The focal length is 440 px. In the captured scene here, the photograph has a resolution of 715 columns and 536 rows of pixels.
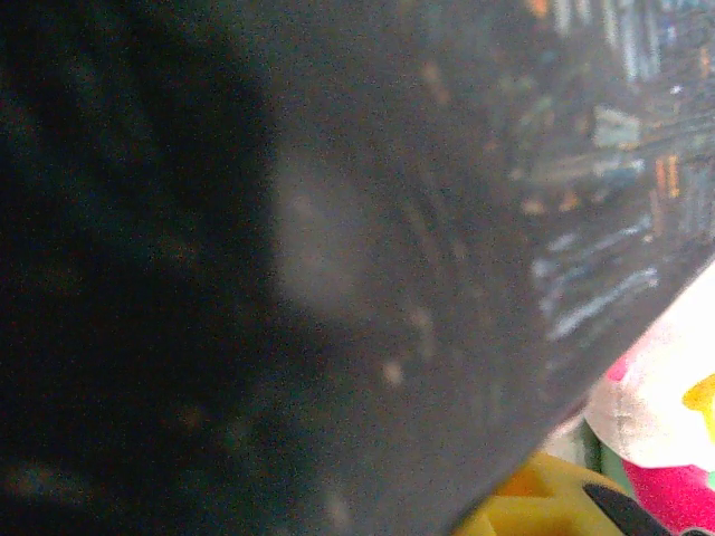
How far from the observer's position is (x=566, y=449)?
0.238 metres

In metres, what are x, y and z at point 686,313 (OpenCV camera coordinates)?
(0.135, 0.017, 0.175)

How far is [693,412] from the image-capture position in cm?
17.0

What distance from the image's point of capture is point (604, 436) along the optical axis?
0.203 metres

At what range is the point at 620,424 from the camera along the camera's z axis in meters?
0.186

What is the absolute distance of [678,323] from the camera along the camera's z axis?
174 mm

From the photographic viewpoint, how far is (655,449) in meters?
0.184

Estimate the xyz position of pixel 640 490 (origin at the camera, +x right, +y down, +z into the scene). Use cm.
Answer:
(13.9, 10.5, 20.8)

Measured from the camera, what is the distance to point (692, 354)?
170 mm

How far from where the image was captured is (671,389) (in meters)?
0.170

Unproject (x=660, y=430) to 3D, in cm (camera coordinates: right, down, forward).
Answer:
(12.7, 6.5, 17.7)

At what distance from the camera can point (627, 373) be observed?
0.582 feet
